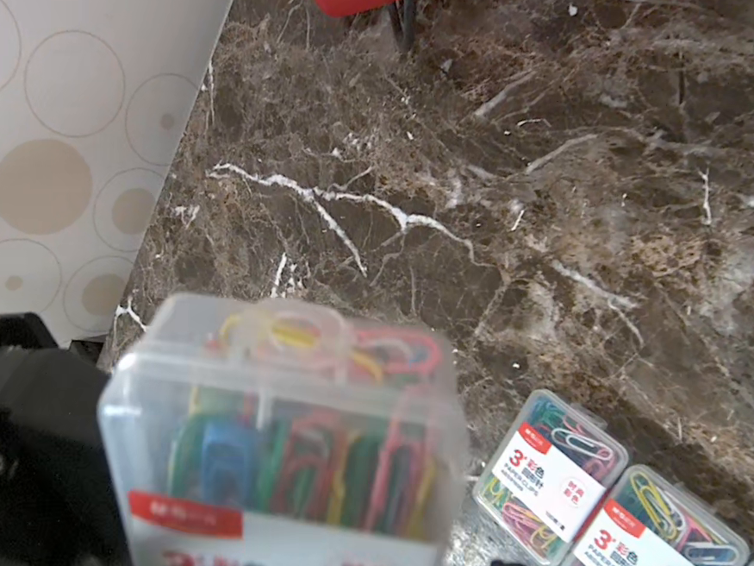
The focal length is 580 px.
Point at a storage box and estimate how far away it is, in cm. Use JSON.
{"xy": [278, 415], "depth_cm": 8.1}
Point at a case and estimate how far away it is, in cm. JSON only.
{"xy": [657, 559], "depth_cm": 25.3}
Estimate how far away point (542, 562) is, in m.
0.291
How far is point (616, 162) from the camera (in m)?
0.311
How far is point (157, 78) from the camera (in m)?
0.656
